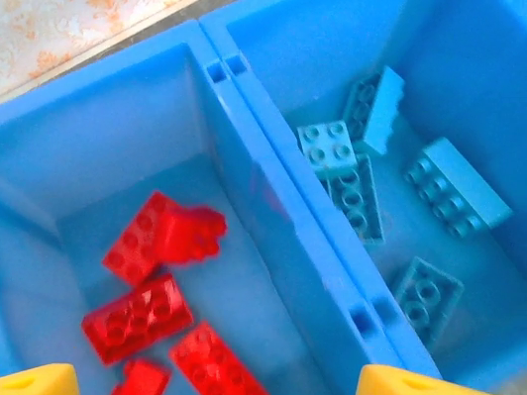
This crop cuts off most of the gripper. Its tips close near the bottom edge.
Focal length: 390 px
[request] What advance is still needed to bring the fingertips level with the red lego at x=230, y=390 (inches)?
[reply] 4.1
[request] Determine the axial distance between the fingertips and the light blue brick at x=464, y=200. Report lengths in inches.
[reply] 6.6
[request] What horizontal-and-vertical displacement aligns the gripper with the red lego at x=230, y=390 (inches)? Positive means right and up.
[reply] +0.4, -4.5
